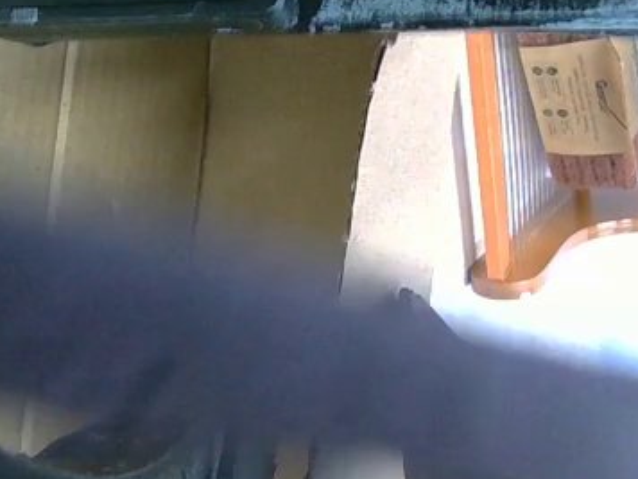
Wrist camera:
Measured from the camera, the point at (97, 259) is 17.9 cm away.
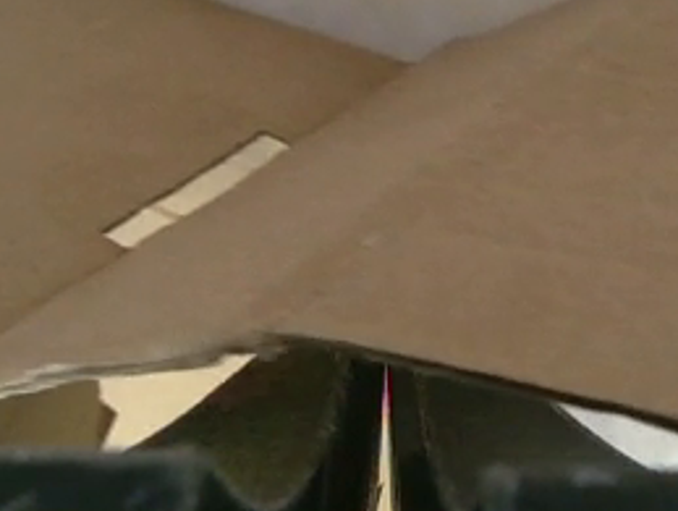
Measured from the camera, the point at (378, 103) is 13.9 cm away.
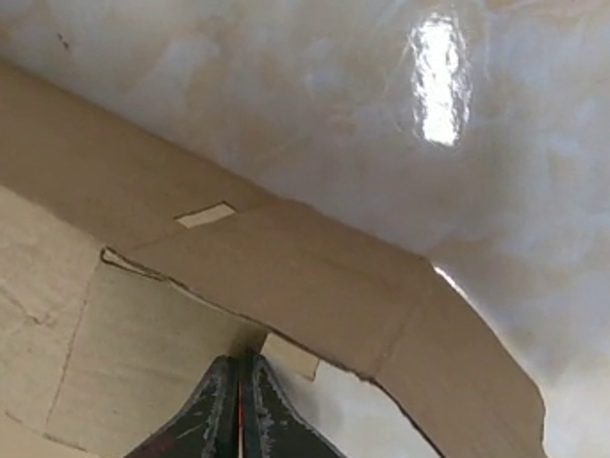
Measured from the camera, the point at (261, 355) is 13.8 cm away.
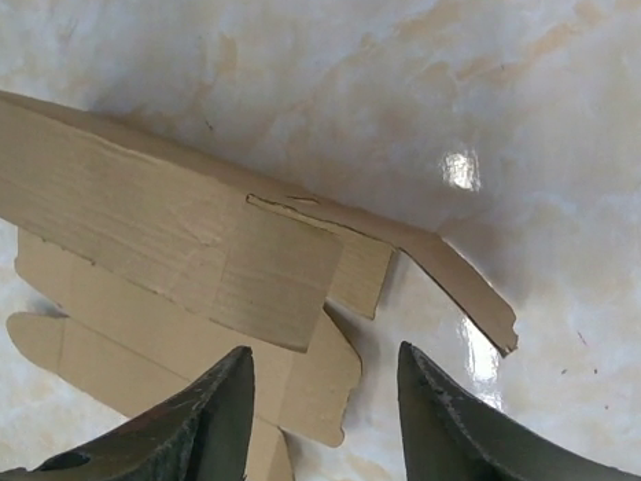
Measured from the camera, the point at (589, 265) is 22.9 cm away.
